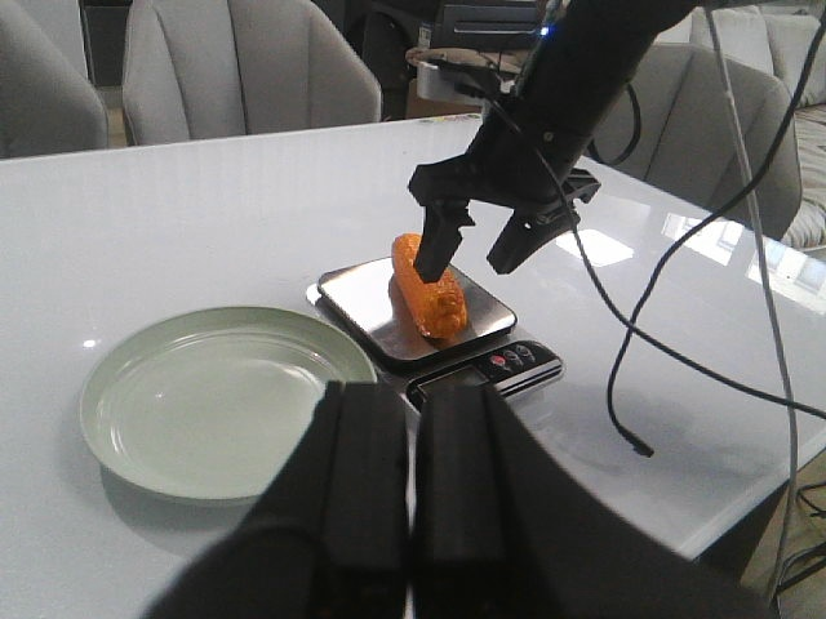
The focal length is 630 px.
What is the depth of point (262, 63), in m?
1.22
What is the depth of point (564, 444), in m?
0.47
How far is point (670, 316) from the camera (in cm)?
65.2
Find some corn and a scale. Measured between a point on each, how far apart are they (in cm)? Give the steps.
Corn: at (436, 306), depth: about 48.3 cm
Scale: at (492, 351), depth: about 52.1 cm
Offset across the image: about 6.1 cm
Depth offset = 52.1 - 48.3 = 3.8 cm
Distance = sqrt(offset across the image^2 + depth offset^2) = sqrt(6.1^2 + 3.8^2) = 7.2 cm
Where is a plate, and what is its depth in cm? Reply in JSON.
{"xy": [196, 409], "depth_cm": 44.7}
